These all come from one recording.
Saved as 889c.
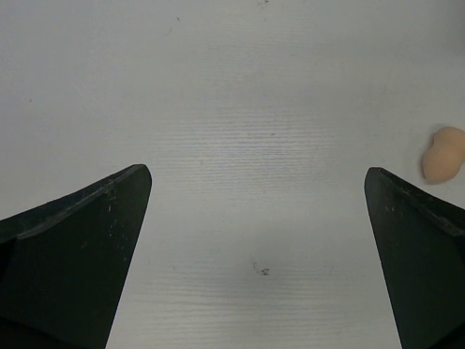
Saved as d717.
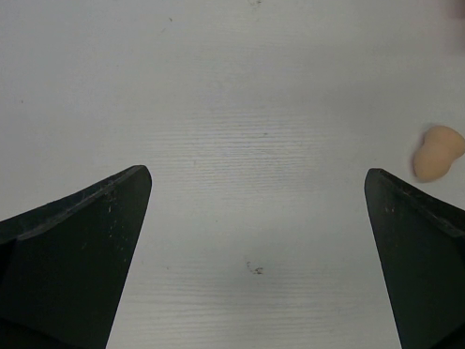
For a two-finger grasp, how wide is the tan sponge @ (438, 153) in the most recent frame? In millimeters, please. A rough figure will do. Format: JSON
{"value_mm": 36}
